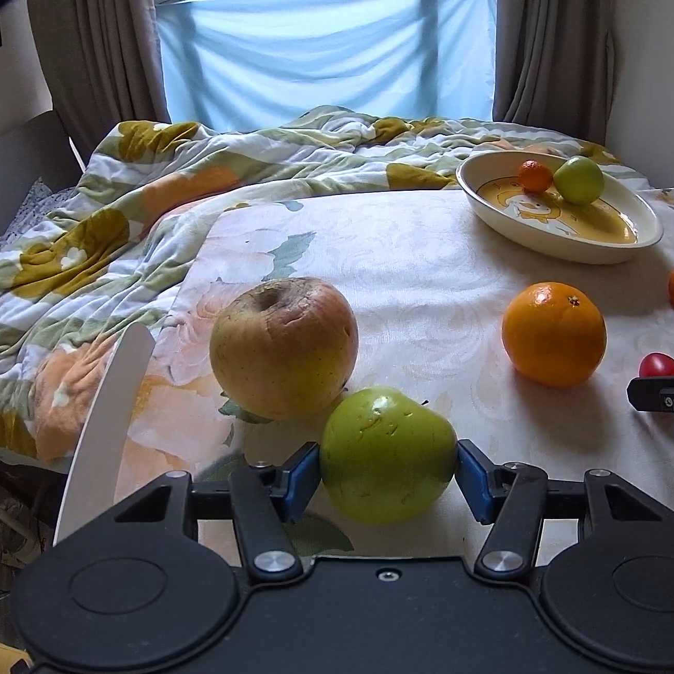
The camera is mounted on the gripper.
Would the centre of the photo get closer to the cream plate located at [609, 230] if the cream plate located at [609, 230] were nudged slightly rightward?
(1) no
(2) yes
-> (1) no
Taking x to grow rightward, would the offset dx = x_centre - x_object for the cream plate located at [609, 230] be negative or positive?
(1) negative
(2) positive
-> (1) negative
